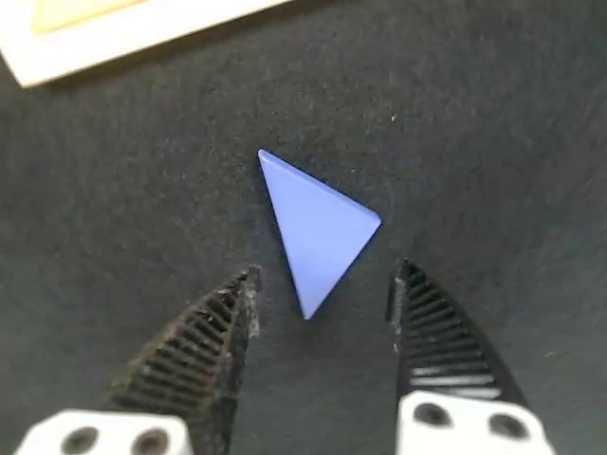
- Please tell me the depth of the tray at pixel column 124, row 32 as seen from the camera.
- 12.1 cm.
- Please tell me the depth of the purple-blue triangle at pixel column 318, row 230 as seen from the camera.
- 15.6 cm.
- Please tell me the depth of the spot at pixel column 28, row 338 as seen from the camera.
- 16.7 cm.
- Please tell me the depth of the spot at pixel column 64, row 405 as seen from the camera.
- 18.3 cm.
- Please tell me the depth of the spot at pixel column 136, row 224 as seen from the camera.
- 15.1 cm.
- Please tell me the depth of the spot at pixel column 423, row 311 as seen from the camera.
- 10.6 cm.
